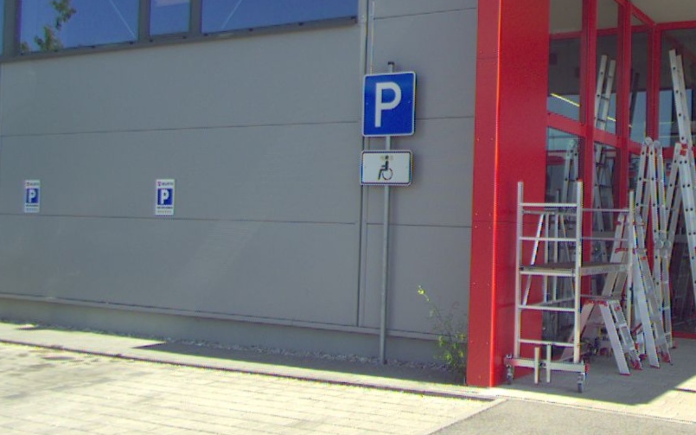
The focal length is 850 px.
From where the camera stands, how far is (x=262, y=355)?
28.9 feet

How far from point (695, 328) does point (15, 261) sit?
870cm

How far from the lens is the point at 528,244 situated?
7866 millimetres

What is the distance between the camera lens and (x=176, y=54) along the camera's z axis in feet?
33.5

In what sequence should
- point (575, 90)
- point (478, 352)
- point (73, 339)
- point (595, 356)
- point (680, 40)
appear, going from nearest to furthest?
point (478, 352), point (595, 356), point (575, 90), point (73, 339), point (680, 40)

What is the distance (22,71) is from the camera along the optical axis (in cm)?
1184

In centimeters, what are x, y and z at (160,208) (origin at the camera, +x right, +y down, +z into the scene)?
(-211, -9, 1035)

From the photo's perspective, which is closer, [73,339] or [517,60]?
[517,60]

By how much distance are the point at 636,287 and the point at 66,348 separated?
5.93m

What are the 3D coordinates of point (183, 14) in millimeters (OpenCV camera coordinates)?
(-1849, -2271, 10308)

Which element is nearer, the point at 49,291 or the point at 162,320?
the point at 162,320

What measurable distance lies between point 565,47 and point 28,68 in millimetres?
7566

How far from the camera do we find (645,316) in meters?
8.58

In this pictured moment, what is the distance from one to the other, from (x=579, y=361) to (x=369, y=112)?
10.4ft

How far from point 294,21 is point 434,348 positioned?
147 inches

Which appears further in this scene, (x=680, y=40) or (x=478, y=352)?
(x=680, y=40)

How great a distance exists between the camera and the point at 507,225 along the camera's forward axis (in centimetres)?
739

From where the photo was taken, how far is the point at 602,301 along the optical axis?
823 centimetres

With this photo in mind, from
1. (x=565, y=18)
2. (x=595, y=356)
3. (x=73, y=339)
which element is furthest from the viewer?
(x=565, y=18)

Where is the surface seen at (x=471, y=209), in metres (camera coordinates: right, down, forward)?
(1.06, -0.06, 7.16)

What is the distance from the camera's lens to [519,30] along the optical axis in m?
7.59

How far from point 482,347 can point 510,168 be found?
154 centimetres

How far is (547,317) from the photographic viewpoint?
906cm
